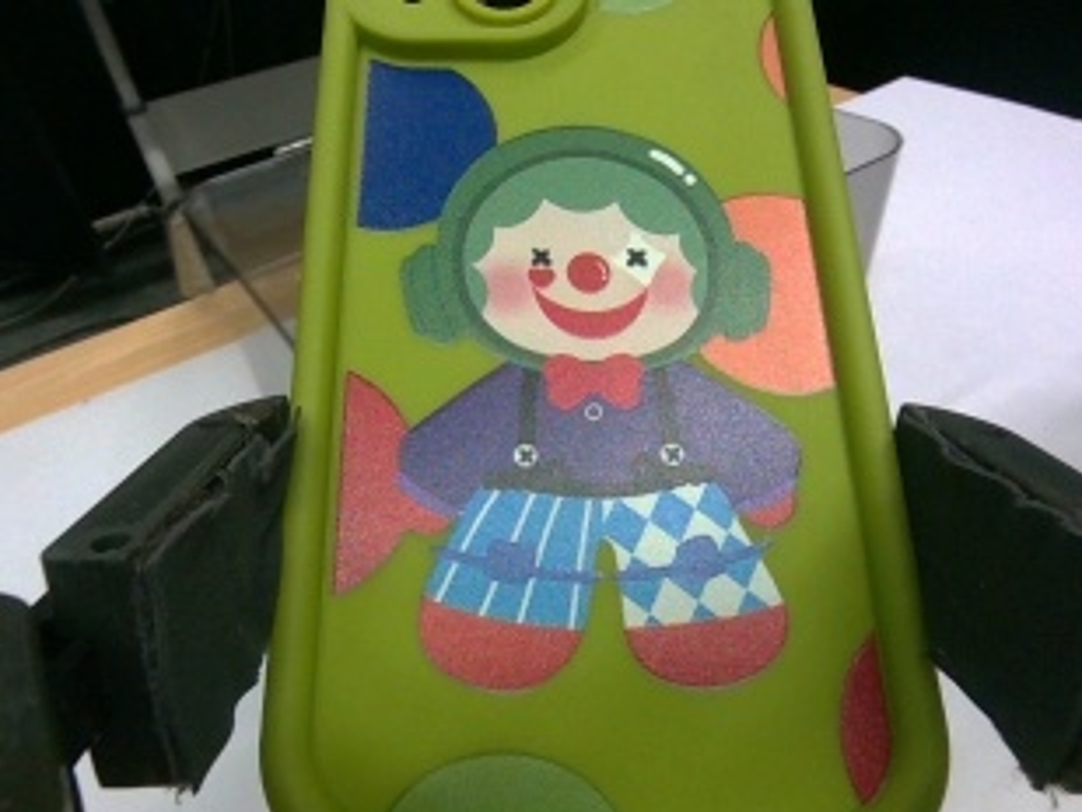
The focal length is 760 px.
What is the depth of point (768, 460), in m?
0.088
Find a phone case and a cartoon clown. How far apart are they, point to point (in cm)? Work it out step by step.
Phone case: pixel (597, 645), depth ≈ 8.3 cm
Cartoon clown: pixel (604, 467), depth ≈ 8.8 cm
Difference in the image plane ≈ 1.9 cm
Depth difference = 8.8 − 8.3 = 0.5 cm
Total distance = √(difference in the image plane² + depth difference²) = √(1.9² + 0.5²) = 2.0 cm
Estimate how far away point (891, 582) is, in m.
0.083
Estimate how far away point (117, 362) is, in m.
0.419
